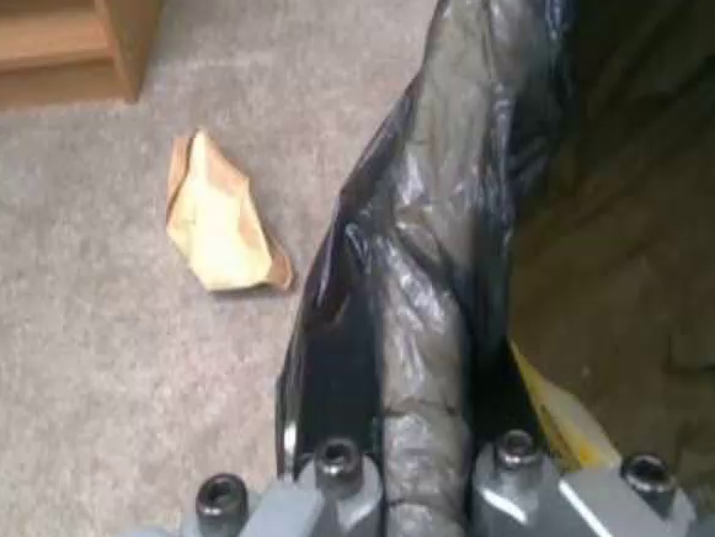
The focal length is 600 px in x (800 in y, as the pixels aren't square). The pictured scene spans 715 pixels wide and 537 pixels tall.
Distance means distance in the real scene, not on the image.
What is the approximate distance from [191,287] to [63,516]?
21.8cm

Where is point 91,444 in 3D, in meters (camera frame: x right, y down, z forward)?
(-0.261, 0.130, 0.584)

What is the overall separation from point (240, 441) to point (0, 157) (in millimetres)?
502

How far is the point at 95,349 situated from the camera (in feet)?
2.100

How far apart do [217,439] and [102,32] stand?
0.504 metres

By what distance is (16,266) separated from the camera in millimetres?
706

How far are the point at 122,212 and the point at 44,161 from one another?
0.152 m

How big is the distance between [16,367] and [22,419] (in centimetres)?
5.2

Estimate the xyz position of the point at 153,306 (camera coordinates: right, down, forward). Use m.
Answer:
(-0.226, 0.032, 0.665)

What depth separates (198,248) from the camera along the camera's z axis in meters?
0.656

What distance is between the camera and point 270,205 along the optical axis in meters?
0.729

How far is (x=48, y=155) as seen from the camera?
807mm

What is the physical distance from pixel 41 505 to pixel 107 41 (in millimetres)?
471

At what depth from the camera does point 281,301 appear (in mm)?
653

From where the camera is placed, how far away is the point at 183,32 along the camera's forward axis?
36.86 inches

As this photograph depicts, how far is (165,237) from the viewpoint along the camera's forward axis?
716mm

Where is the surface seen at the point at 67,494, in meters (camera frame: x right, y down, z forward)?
(-0.273, 0.160, 0.559)

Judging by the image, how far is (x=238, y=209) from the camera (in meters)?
0.645
